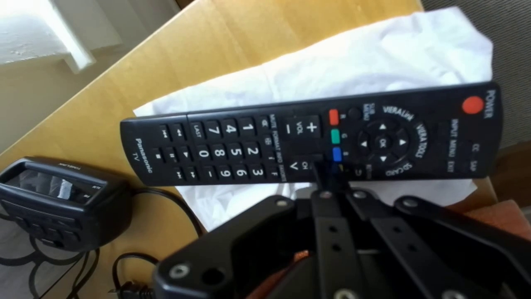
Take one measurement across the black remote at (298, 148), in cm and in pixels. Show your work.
True size ≈ 21.2 cm
Edge pixels: (131, 165), (501, 128)
Size in the image = √((501 - 131)² + (165 - 128)²) = 372 px
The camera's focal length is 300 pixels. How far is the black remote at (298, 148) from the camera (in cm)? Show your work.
Distance = focal length · true size / size in the image = 300 · 21.2 / 372 = 17.1 cm
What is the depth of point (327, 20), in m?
0.16
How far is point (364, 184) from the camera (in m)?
0.18
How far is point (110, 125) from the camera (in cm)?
22.7
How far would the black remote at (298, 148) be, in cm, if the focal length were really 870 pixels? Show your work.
Distance = focal length · true size / size in the image = 870 · 21.2 / 372 = 49.6 cm
